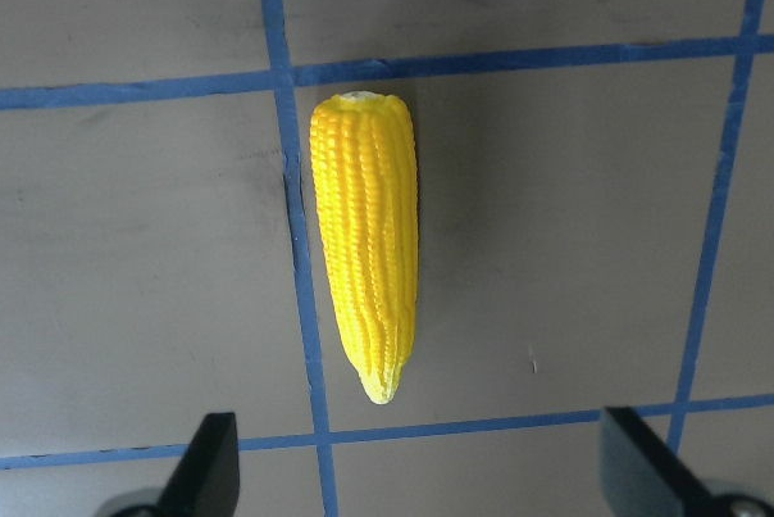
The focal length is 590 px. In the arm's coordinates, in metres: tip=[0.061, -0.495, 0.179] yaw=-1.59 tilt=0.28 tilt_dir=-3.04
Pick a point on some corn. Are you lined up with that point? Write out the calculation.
Corn: pixel (367, 241)
Spot straight below the gripper: (383, 227)
Gap right in the picture: about -0.008 m
Gap up in the picture: about -0.007 m
Picture right, in the arm's axes = (cos(yaw), sin(yaw)) = (cos(-1.59), sin(-1.59)) = (-0.019, -1.000)
Picture up, in the arm's axes = (-sin(yaw), cos(yaw)) = (1.000, -0.019)
Move = gap right * picture right + gap up * picture up = -0.008 * (-0.019, -1.000) + (-0.007) * (1.000, -0.019) = (-0.007, 0.008) m
Goal = tip + move = (0.061, -0.495) + (-0.007, 0.008) = (0.054, -0.487) m
Distance to move = sqrt((-0.007)^2 + 0.008^2) = 0.011 m
Lined up (within 0.02 m)? 0.011 < 0.02, so yes
